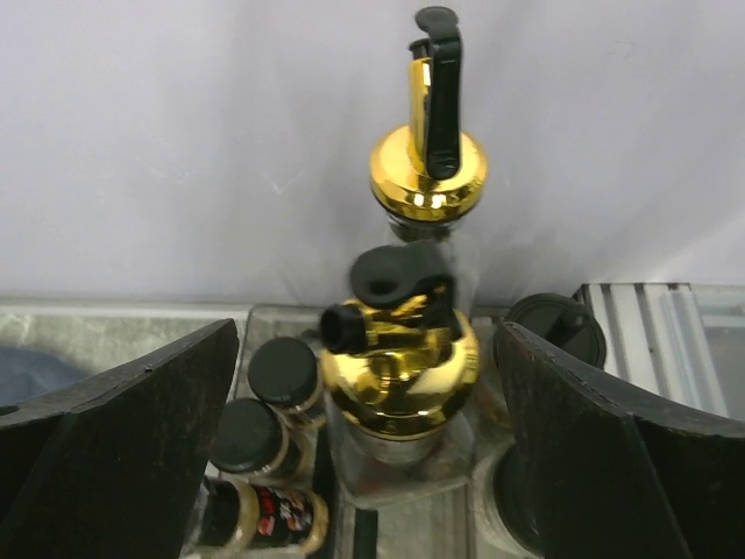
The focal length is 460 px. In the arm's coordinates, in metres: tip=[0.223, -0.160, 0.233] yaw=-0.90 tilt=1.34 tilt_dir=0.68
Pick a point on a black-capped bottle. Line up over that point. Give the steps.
Black-capped bottle: at (283, 367)
Going straight down, the gripper lands at: (364, 333)
Offset right in the image ≈ -0.058 m
Offset up in the image ≈ 0.022 m, after correcting for the viewing angle (in raw pixels, the point is below the landing spot)
Image right, in the arm's axes = (cos(yaw), sin(yaw)) = (cos(-0.90), sin(-0.90)) = (0.622, -0.783)
Image up, in the arm's axes = (-sin(yaw), cos(yaw)) = (0.783, 0.622)
Move = offset right × image right + offset up × image up = -0.058 × (0.622, -0.783) + 0.022 × (0.783, 0.622) = (-0.019, 0.059) m
New position = tip + move = (0.223, -0.160) + (-0.019, 0.059) = (0.204, -0.101) m
Distance to move = √((-0.019)² + 0.059²) = 0.062 m
Lined up before moving (within 0.02 m)? 0.062 ≥ 0.02, so no
